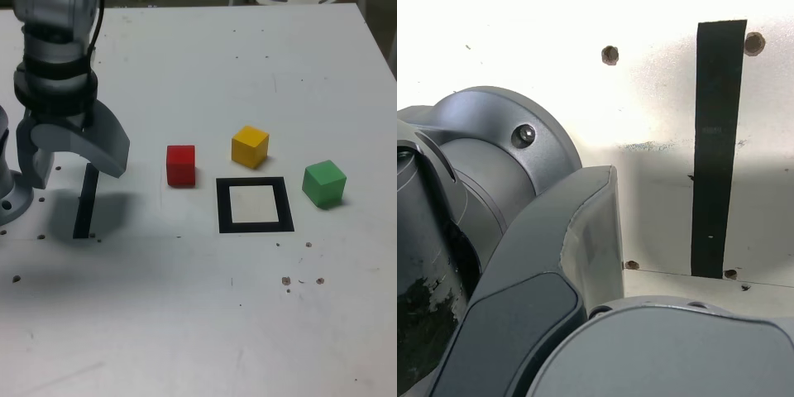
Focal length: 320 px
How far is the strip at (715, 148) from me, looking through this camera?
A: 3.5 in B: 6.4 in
B
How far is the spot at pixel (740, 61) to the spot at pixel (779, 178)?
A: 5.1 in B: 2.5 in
B
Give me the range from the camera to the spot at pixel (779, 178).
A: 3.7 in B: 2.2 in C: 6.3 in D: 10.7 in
C
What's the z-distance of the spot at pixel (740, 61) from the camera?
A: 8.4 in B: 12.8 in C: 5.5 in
C
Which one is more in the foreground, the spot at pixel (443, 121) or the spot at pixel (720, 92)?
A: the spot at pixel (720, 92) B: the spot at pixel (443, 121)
A
